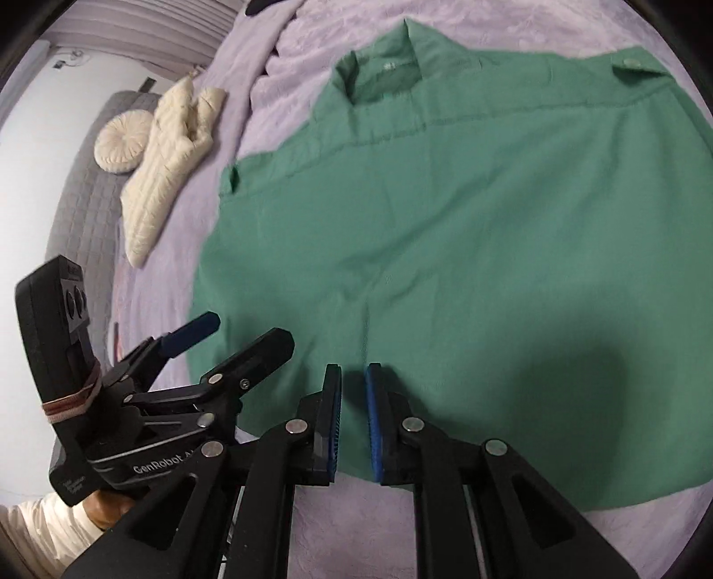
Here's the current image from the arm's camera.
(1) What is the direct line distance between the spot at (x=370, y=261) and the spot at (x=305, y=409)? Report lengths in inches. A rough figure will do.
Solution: My estimate is 4 inches.
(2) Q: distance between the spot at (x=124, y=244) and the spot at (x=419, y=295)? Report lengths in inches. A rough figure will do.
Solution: That's roughly 46 inches.
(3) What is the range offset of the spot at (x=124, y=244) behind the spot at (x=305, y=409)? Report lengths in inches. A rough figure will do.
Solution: The gap is 28 inches.
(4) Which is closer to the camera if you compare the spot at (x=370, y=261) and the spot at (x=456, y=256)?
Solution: The spot at (x=456, y=256) sits closer.
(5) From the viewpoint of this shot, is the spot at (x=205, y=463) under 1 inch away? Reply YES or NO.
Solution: NO
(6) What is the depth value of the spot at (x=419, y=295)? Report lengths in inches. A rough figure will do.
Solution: It's roughly 6 inches from the lens.
